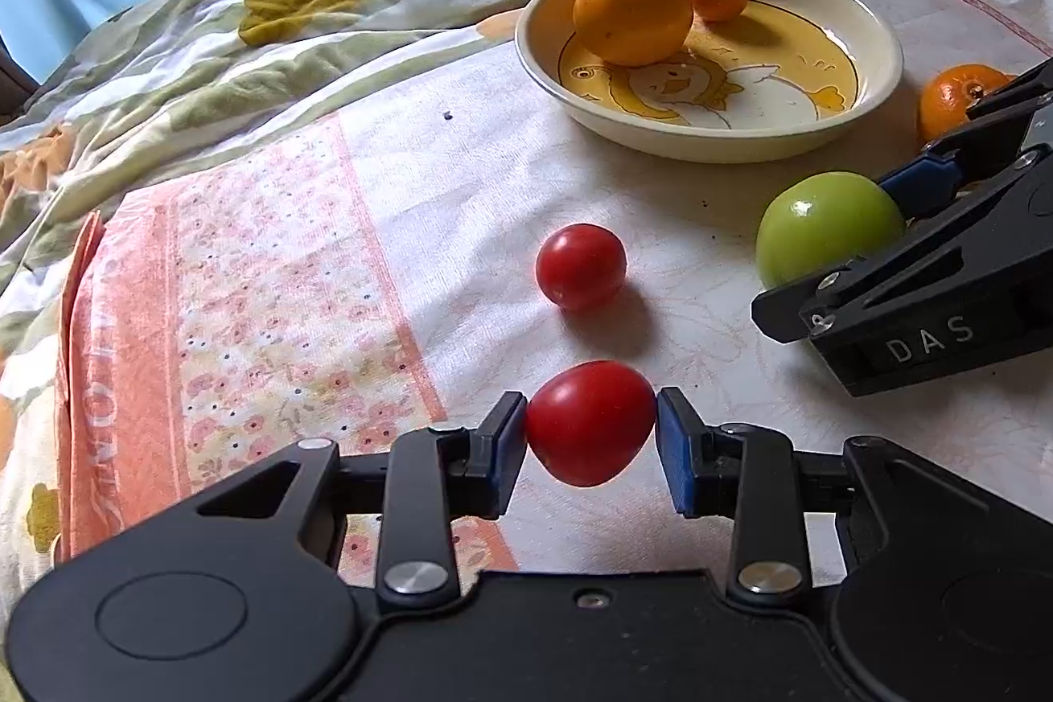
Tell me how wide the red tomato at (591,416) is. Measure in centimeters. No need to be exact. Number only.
3

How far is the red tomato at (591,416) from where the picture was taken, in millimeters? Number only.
136

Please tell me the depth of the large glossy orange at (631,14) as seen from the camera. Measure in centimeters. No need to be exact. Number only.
28

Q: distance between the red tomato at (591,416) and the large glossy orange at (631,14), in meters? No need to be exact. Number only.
0.22

